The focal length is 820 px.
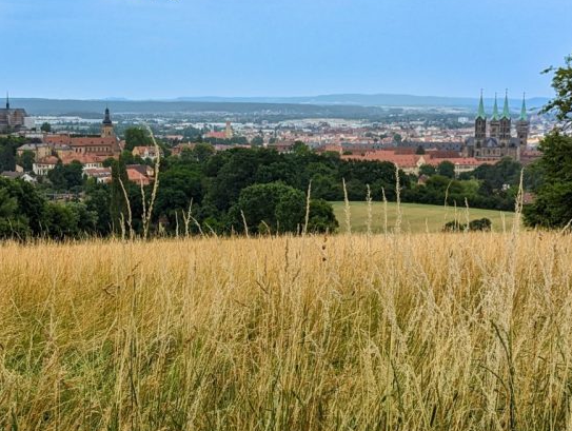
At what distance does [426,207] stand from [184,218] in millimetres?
16467

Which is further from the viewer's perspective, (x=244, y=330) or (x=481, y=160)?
(x=481, y=160)

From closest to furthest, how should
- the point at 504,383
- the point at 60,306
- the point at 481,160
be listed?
the point at 504,383, the point at 60,306, the point at 481,160

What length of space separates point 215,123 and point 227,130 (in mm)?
5695

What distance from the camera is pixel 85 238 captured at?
12154mm

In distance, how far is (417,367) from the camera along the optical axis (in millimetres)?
3339

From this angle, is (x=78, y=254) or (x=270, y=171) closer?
(x=78, y=254)

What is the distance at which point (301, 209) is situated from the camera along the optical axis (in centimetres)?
3317

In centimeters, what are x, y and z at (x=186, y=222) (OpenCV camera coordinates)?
(-58, 4, 478)

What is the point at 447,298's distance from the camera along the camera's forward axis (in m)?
3.49

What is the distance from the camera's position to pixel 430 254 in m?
7.36

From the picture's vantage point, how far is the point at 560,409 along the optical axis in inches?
102

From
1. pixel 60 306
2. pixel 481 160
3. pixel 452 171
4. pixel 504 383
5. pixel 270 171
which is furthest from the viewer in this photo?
pixel 481 160

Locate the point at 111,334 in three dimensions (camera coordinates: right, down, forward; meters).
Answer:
(-0.97, 0.66, 4.50)

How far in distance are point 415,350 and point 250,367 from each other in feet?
2.21

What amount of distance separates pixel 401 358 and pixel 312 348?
3.45 feet

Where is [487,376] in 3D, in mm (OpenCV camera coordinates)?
(635, 512, 2684)

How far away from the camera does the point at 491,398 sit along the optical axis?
243cm

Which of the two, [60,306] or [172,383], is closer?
[172,383]

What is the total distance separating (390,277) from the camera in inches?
120

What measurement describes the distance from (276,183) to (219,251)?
1357 inches

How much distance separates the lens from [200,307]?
393cm

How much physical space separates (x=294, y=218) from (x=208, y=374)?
30489 millimetres
